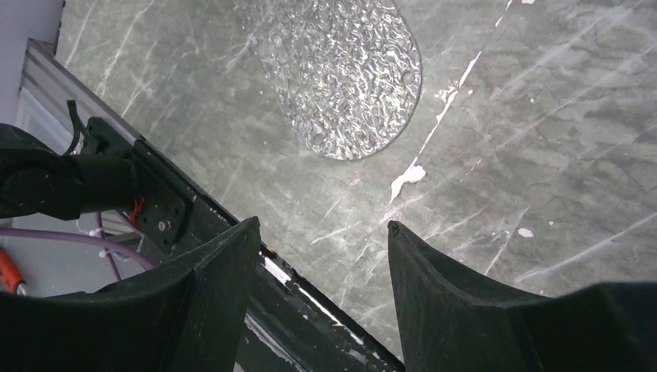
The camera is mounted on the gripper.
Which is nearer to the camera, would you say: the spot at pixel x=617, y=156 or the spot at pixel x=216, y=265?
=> The spot at pixel x=216, y=265.
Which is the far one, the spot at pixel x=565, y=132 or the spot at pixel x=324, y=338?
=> The spot at pixel x=324, y=338.
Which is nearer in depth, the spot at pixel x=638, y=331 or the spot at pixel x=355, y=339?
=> The spot at pixel x=638, y=331.
